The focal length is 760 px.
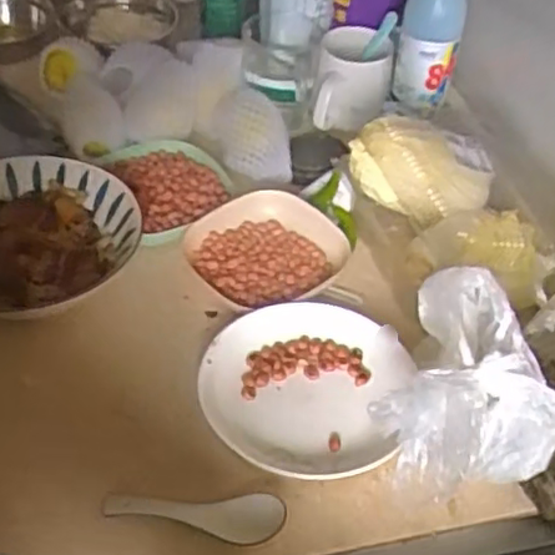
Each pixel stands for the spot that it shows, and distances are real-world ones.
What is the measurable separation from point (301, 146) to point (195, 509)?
18.15 inches

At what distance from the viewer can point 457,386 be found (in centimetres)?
46.2

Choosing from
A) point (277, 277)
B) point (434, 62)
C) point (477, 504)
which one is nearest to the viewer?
point (477, 504)

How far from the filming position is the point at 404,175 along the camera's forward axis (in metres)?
0.725

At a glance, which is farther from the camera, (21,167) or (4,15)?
(4,15)

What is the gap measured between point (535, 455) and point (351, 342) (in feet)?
0.631

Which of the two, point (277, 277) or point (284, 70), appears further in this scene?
point (284, 70)

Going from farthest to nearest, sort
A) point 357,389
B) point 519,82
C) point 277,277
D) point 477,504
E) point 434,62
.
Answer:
1. point 519,82
2. point 434,62
3. point 277,277
4. point 357,389
5. point 477,504

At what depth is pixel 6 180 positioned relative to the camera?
2.564ft

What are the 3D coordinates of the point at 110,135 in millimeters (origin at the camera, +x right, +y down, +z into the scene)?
(-188, -155, 893)

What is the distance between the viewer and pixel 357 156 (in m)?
0.731

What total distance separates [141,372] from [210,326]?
3.10 inches

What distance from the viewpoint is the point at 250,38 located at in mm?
880

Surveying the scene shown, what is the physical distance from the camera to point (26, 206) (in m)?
0.739

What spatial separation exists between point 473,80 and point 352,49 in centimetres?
14.4

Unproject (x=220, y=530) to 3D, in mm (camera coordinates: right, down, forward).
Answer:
(-42, 183, 527)

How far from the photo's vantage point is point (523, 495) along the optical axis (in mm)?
577

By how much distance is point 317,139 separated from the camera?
87.9 cm

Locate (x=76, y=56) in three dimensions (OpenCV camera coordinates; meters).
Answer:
(-0.231, -0.247, 0.927)

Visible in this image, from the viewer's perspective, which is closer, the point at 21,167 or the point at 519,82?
the point at 21,167

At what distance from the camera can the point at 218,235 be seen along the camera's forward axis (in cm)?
76.5

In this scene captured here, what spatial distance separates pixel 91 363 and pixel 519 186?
17.69 inches

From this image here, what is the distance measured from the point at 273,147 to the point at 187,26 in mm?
296
